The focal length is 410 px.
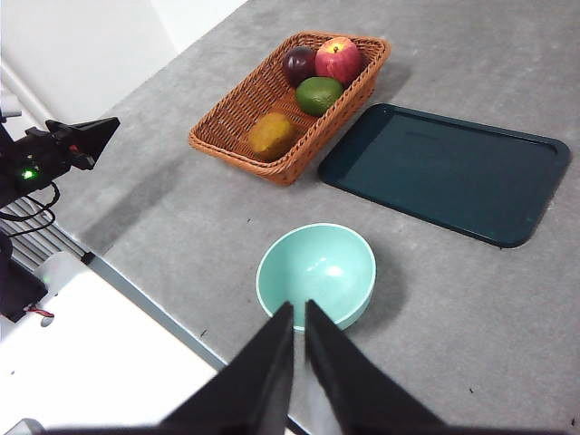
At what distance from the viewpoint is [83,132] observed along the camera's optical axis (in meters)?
0.525

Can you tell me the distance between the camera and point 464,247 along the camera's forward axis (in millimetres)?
434

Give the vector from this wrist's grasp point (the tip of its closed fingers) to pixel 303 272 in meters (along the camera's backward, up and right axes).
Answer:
(-0.324, -0.032, 0.005)

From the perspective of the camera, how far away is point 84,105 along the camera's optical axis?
143.9cm

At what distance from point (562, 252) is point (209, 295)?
1.236 feet

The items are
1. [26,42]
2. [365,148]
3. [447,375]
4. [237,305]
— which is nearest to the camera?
[447,375]

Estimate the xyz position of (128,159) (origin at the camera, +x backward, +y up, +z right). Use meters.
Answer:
(-0.711, 0.098, -0.293)

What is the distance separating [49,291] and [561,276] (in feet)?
2.017

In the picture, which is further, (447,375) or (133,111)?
(133,111)

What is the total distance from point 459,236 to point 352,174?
160 millimetres

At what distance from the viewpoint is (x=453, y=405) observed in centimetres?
34.6

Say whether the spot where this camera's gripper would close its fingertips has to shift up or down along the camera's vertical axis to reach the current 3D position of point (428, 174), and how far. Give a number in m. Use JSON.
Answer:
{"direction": "up", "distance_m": 0.081}

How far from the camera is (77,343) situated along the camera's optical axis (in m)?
0.494

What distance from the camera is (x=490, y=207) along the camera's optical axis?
1.473 feet

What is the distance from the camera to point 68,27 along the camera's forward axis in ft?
4.266

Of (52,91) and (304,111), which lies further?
(52,91)

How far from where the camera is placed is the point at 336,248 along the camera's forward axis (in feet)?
1.432

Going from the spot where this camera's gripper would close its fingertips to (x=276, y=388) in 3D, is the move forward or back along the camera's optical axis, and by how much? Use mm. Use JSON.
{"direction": "back", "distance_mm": 36}

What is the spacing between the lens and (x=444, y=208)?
46.5 centimetres

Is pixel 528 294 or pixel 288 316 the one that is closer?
pixel 288 316

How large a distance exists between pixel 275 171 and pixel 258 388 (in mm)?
436

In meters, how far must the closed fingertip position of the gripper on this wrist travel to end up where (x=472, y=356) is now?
0.303

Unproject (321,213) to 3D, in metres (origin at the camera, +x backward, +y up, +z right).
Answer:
(-0.517, 0.004, 0.030)

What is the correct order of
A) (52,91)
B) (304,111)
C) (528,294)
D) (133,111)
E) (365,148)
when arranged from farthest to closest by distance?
(52,91), (133,111), (304,111), (365,148), (528,294)

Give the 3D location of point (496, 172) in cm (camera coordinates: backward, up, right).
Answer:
(-47.8, 5.1, 23.1)

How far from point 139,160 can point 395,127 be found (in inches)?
16.85

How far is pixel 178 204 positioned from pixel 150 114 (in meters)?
0.274
